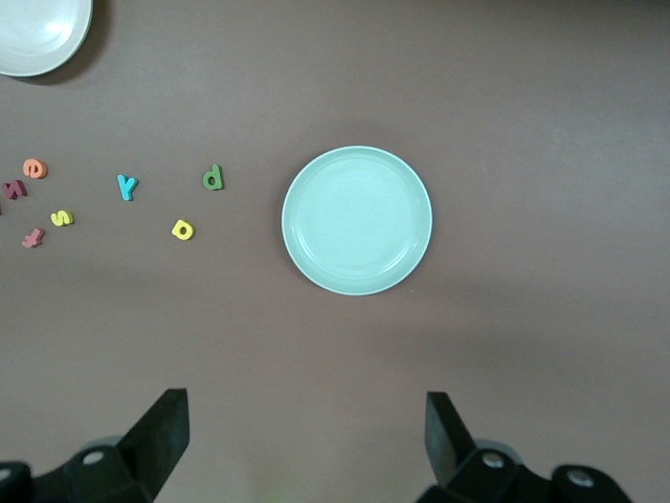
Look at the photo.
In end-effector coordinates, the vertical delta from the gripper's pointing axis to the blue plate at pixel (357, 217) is 2.5 inches up.
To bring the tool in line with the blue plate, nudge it right.
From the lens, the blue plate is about 21.9 inches away.
